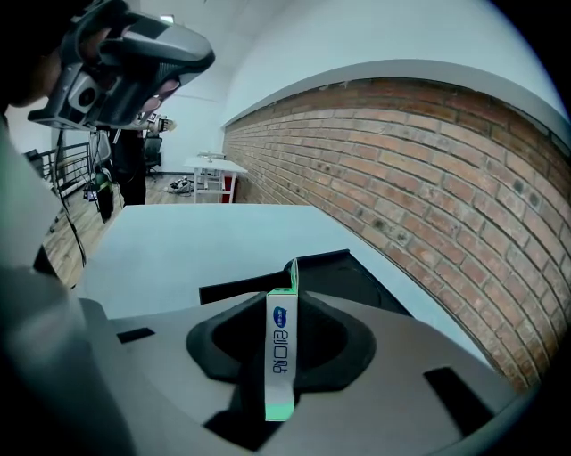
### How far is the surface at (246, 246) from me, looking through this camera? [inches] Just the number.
12.0

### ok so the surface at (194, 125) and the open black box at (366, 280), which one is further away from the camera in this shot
surface at (194, 125)

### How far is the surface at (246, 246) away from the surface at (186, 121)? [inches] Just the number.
159.5

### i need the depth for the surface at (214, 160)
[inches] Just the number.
52.9

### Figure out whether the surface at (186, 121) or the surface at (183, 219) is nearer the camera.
surface at (183, 219)

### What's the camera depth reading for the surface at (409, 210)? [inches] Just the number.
13.8

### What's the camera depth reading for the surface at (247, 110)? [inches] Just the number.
50.1

